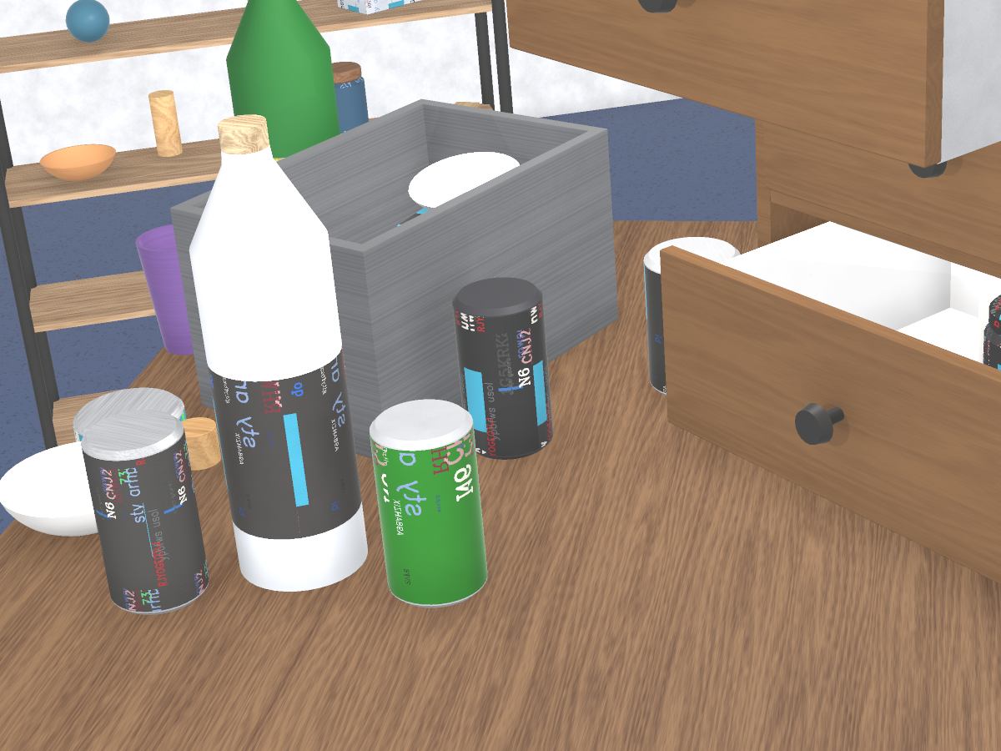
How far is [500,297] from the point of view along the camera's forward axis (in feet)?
4.51

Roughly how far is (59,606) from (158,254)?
0.40m

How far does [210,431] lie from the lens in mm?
1425

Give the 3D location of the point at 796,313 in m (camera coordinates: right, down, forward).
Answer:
(0.194, -0.041, 1.250)

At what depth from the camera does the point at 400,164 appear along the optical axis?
164.8 centimetres

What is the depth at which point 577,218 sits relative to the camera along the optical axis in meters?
1.54

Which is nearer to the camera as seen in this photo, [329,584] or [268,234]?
[268,234]

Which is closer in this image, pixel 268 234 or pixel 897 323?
pixel 268 234

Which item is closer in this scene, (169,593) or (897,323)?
(169,593)

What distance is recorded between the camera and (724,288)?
1303mm

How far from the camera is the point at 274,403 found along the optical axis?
1.20m

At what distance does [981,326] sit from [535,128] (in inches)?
16.36

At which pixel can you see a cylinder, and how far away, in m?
[202, 442], 1.423 m

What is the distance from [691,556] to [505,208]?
13.57 inches

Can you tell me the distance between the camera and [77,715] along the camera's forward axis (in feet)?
3.78

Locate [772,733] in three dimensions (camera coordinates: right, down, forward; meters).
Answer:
(0.154, 0.204, 1.080)

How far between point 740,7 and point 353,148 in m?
0.62

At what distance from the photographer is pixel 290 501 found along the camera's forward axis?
4.046 ft
